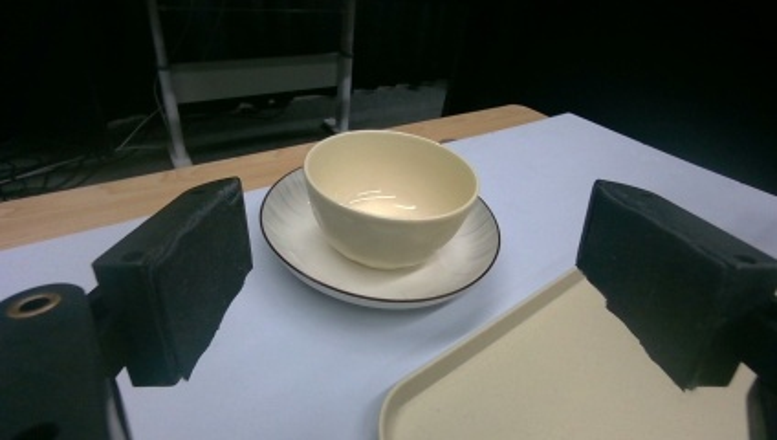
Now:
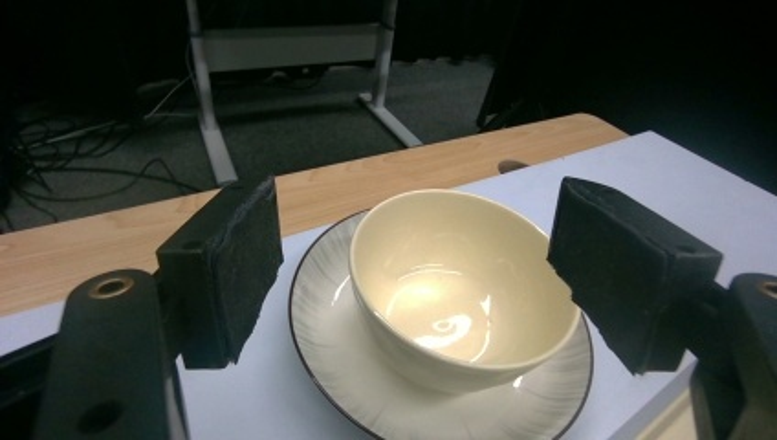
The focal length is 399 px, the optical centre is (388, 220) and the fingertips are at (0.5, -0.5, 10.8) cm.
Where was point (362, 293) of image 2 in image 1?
[321, 192]
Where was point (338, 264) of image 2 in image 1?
[298, 198]
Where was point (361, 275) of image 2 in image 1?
[318, 183]
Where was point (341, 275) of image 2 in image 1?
[302, 207]
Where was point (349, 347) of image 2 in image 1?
[311, 252]
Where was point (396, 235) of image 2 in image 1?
[346, 164]
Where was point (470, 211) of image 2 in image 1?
[407, 147]
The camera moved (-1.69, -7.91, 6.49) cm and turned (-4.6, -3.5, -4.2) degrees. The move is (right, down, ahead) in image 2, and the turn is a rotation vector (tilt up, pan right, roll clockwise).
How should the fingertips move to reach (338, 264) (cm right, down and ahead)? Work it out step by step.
In image 1: (298, 198)
Lens distortion: small
With the camera's turn undone = (298, 198) rotated by (4.6, 3.5, 4.2) degrees = (326, 160)
Shift in y = 160 - 264 = -104 px
Pixels from centre = 160 - 220 = -60 px
Depth = (focal length * move down - pixels from centre * move ahead) / shift = (399 * (-7.91) - (-60) * 6.49) / (-104) = (-3156.09 - (-389.4)) / (-104) = -2766.69 / (-104) = 26.6 cm
Right of the camera = (x - centre x) * depth / focal length = (338 - 388) * 26.6 / 399 = -3.3 cm
Down from the camera = (y - centre y) * depth / focal length = (264 - 220) * 26.6 / 399 = 2.9 cm
Offset = (right, down, depth) - fingertips = (-3.3, 2.9, 26.6) - (0.5, -0.5, 10.8) = (-3.8, 3.4, 15.8) cm
If I closed now, would that point be between the fingertips? no
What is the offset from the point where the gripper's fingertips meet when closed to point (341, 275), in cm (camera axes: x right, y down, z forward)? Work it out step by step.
In image 1: (302, 207)
Lens distortion: small
With the camera's turn undone = (302, 207) rotated by (4.6, 3.5, 4.2) degrees = (329, 170)
Shift in y = 170 - 275 = -105 px
Pixels from centre = 170 - 220 = -50 px
Depth = (focal length * move down - pixels from centre * move ahead) / shift = (399 * (-7.91) - (-50) * 6.49) / (-105) = (-3156.09 - (-324.5)) / (-105) = -2831.59 / (-105) = 27.0 cm
Right of the camera = (x - centre x) * depth / focal length = (341 - 388) * 27.0 / 399 = -3.2 cm
Down from the camera = (y - centre y) * depth / focal length = (275 - 220) * 27.0 / 399 = 3.7 cm
Offset = (right, down, depth) - fingertips = (-3.2, 3.7, 27.0) - (0.5, -0.5, 10.8) = (-3.7, 4.2, 16.2) cm
If I closed now, would that point be between the fingertips? no
